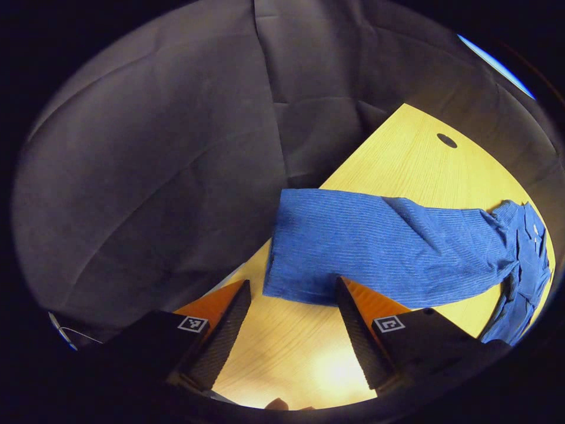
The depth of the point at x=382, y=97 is 13.7 inches.
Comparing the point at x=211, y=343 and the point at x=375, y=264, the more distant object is the point at x=375, y=264.
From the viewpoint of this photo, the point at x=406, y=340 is 1.9 inches away.
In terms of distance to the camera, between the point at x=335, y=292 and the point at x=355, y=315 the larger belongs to the point at x=335, y=292.
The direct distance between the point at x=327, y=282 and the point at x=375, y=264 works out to 2.1 inches.
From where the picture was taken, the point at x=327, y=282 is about 6.3 inches away.
